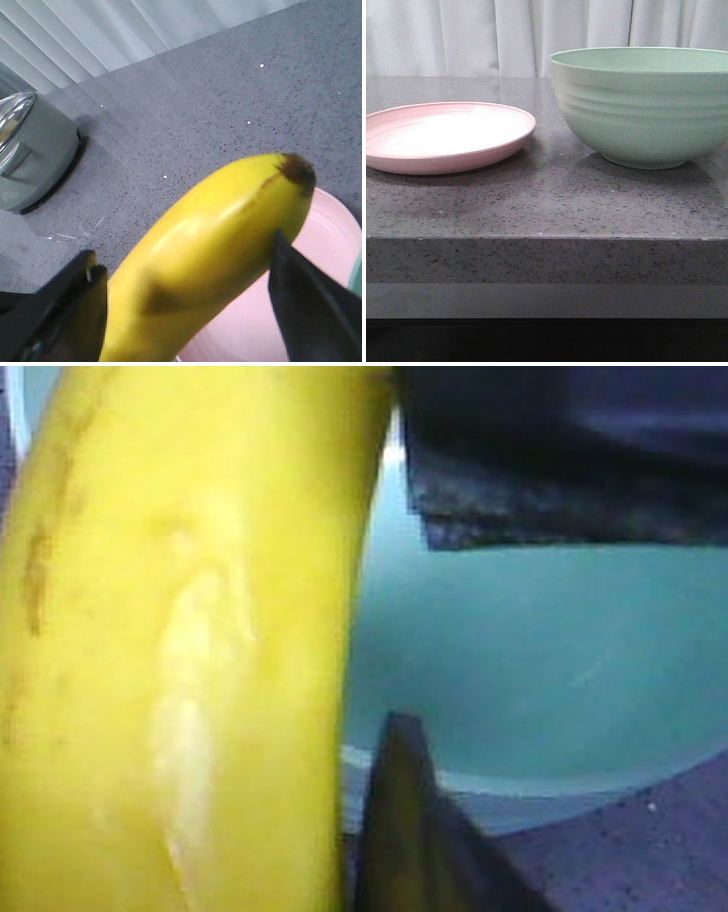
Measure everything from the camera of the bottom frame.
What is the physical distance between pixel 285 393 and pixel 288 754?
0.03 metres

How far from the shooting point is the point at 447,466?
0.11 metres

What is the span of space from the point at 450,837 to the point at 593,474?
0.105 ft

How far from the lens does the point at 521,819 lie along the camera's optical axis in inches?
10.83

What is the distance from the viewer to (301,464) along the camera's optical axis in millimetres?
118

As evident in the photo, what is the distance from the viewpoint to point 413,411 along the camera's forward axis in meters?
0.11

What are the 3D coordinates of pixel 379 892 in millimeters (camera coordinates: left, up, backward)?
(-1, -23, -120)

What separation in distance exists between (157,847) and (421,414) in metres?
0.04

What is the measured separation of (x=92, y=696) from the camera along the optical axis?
0.351 ft

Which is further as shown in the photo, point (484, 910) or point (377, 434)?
point (377, 434)

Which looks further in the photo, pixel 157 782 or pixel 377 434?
pixel 377 434

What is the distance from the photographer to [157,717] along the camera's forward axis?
10.6 centimetres

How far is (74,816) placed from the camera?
106mm

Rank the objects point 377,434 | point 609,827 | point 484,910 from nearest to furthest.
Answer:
1. point 484,910
2. point 377,434
3. point 609,827

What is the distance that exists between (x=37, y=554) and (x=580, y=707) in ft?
0.78

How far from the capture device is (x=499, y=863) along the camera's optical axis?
10.6 centimetres

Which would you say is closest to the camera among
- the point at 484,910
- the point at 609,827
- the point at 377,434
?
the point at 484,910

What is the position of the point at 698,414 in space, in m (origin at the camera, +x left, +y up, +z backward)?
(-0.025, 0.017, -0.103)

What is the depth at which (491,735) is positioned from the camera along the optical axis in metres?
0.34

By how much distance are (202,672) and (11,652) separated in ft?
0.06

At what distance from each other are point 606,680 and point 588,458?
0.23 m

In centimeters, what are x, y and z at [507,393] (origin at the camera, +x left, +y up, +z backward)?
(-1.2, 2.0, -10.6)

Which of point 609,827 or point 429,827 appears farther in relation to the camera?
point 609,827
